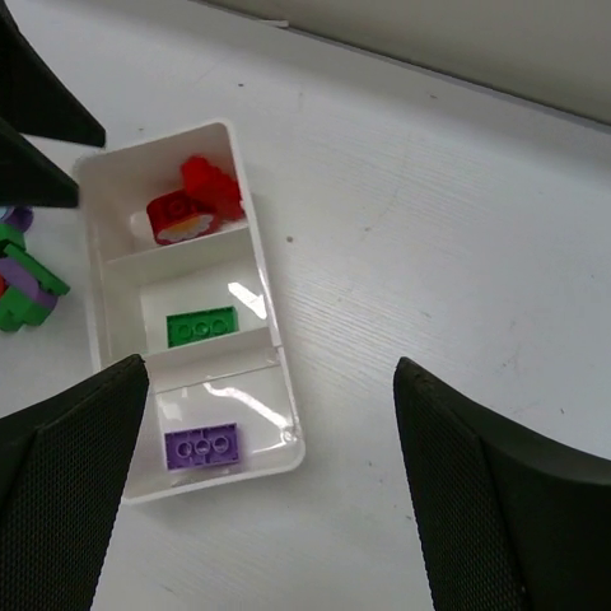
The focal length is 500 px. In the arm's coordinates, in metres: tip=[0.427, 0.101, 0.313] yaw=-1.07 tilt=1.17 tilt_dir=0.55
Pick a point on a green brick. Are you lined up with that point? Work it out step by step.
Green brick: at (189, 327)
Spot straight below the gripper: (323, 425)
Offset right in the image ≈ -0.120 m
Offset up in the image ≈ 0.086 m
Image right, in the arm's axes = (cos(yaw), sin(yaw)) = (cos(-1.07), sin(-1.07)) = (0.480, -0.877)
Image up, in the arm's axes = (-sin(yaw), cos(yaw)) = (0.877, 0.480)
Move = offset right · image right + offset up · image up = -0.120 · (0.480, -0.877) + 0.086 · (0.877, 0.480) = (0.018, 0.147) m
Target = tip + move = (0.427, 0.101) + (0.018, 0.147) = (0.445, 0.248) m
Length of the move = √(0.018² + 0.147²) = 0.148 m
Lined up (within 0.02 m)? 0.148 ≥ 0.02, so no
